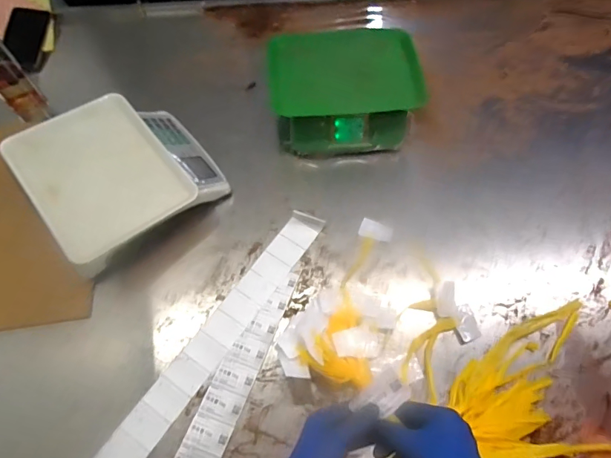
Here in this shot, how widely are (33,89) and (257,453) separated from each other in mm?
836

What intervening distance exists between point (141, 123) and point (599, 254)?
86.1cm

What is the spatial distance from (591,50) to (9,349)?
1.32 metres

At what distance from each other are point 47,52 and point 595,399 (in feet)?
4.31

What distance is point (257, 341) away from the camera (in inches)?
26.67

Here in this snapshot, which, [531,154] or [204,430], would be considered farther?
[531,154]

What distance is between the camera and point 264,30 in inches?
39.48

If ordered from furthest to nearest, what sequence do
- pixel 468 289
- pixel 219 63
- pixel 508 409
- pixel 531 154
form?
pixel 219 63, pixel 531 154, pixel 468 289, pixel 508 409

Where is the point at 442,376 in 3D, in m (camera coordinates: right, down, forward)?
(0.219, 0.233, 0.643)

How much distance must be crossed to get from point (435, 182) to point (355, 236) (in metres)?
0.19

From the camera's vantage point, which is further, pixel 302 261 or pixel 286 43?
pixel 286 43

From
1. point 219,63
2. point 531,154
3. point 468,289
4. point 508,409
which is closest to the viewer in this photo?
point 508,409

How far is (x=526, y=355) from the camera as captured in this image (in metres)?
0.64

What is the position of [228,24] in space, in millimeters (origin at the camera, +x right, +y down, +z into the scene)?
(-185, -499, 1017)

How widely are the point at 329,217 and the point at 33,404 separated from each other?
0.54 m

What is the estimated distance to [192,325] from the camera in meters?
0.69

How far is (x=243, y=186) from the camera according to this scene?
817 millimetres

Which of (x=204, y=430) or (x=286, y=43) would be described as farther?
(x=286, y=43)

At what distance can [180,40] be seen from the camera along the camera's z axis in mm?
998

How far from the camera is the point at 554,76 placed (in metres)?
0.89

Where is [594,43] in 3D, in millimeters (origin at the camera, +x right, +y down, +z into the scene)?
(707, -455, 930)

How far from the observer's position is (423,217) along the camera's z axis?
0.76 metres

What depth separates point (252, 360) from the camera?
26.19 inches
